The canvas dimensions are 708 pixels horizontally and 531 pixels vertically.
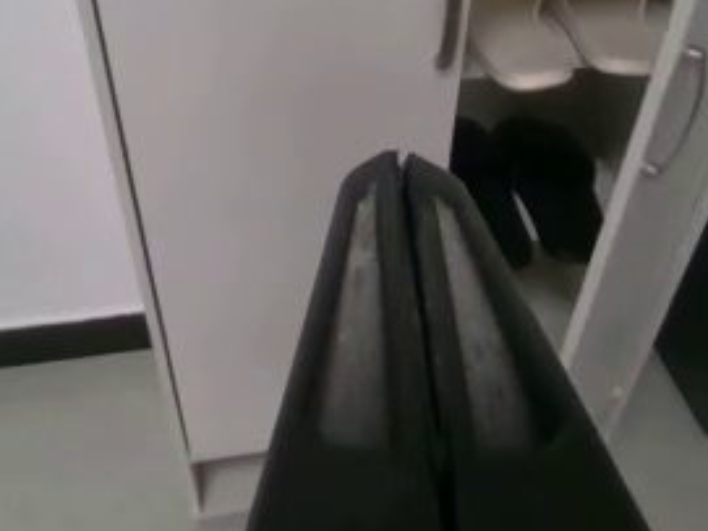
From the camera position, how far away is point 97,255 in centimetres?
109.4

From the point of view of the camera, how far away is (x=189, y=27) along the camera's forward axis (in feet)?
1.815

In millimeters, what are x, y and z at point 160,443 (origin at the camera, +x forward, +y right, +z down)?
(1142, -258, 234)

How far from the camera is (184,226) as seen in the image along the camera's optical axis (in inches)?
26.96

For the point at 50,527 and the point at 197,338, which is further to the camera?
the point at 50,527

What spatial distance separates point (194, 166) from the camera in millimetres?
641

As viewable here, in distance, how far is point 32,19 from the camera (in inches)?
32.97

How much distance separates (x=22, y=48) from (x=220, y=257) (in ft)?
1.130

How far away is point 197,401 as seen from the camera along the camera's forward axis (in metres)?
0.871

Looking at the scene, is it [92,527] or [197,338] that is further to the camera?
[92,527]

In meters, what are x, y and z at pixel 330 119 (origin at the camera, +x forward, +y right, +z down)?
(0.641, -0.018, -0.112)

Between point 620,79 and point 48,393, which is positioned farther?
point 48,393

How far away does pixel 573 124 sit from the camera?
1020 millimetres

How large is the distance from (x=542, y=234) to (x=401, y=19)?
379 mm

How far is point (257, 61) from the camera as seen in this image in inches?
23.07

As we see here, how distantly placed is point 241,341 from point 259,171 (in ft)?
0.706

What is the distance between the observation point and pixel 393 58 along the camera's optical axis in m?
0.614

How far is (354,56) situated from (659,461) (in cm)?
82.5

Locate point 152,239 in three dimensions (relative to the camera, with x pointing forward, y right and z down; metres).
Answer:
(0.685, -0.163, -0.022)

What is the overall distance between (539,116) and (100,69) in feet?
1.979

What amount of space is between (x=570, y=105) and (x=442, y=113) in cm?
41.0
